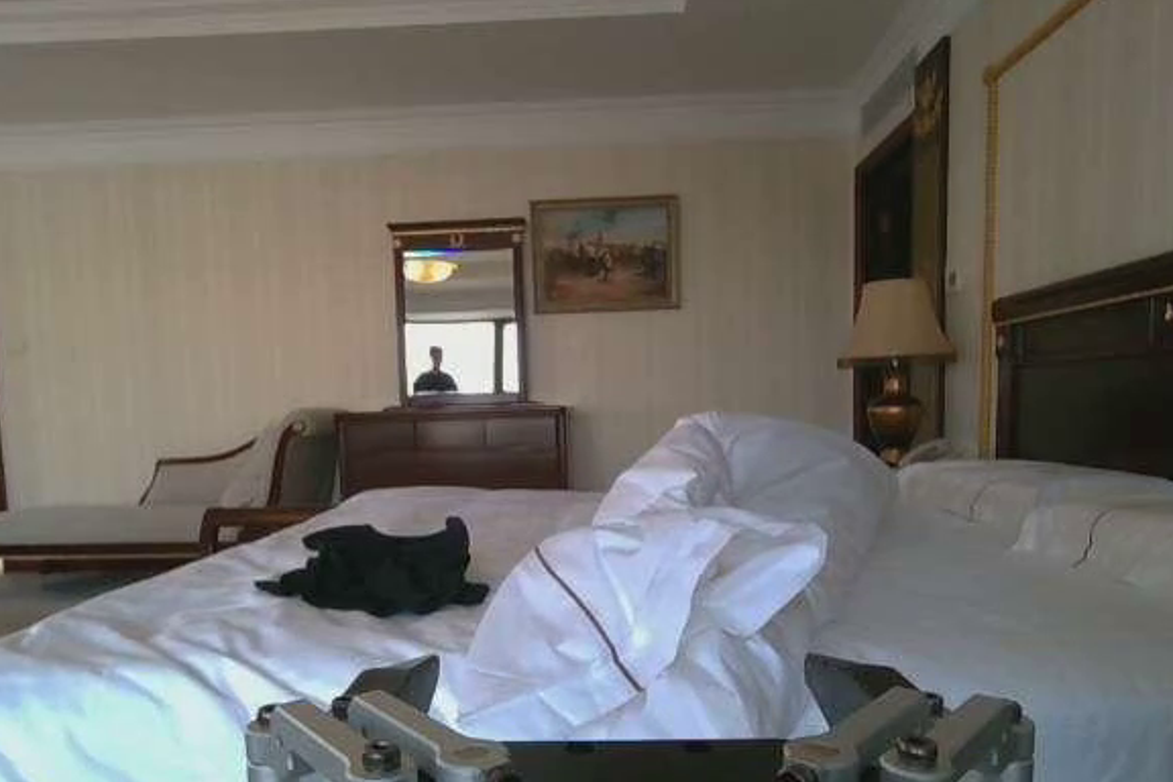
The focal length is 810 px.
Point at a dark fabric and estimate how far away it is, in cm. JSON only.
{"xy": [365, 569], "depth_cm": 116.4}
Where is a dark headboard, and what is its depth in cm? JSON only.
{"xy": [1112, 355], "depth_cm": 204.5}
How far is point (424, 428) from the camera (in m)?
3.978
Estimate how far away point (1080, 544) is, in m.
1.419
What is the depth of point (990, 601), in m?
1.193
